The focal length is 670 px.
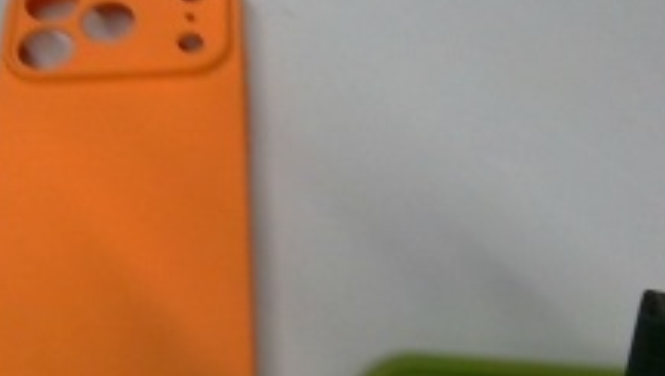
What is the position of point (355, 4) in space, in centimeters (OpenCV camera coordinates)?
(0.6, -6.0, 23.2)

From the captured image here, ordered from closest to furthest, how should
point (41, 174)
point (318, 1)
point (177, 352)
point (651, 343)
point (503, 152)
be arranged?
point (651, 343)
point (177, 352)
point (41, 174)
point (503, 152)
point (318, 1)

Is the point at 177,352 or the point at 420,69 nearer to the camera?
the point at 177,352

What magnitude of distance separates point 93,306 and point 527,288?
0.113m

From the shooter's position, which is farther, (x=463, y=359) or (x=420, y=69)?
(x=420, y=69)

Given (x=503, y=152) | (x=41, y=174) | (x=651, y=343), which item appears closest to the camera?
(x=651, y=343)

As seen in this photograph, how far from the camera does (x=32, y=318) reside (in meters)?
0.156

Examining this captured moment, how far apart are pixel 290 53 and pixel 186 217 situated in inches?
2.83

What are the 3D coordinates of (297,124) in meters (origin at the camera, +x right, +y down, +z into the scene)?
(-0.011, -0.019, 0.205)

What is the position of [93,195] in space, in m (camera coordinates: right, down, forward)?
(-0.064, 0.002, 0.174)

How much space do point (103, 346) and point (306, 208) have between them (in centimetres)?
6.8

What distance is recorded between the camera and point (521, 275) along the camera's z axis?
18.5 centimetres

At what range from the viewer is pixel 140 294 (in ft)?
0.530

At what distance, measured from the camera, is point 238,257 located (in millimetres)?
169

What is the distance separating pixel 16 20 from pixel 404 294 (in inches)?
5.62

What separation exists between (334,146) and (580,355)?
86mm

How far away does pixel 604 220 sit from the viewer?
0.197 m

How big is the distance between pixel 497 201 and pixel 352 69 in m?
0.061

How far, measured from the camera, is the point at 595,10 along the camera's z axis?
238 millimetres

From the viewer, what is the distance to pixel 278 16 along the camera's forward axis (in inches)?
8.92

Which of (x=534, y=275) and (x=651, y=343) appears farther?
(x=534, y=275)

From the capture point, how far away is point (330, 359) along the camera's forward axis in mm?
168

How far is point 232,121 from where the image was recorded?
0.189m
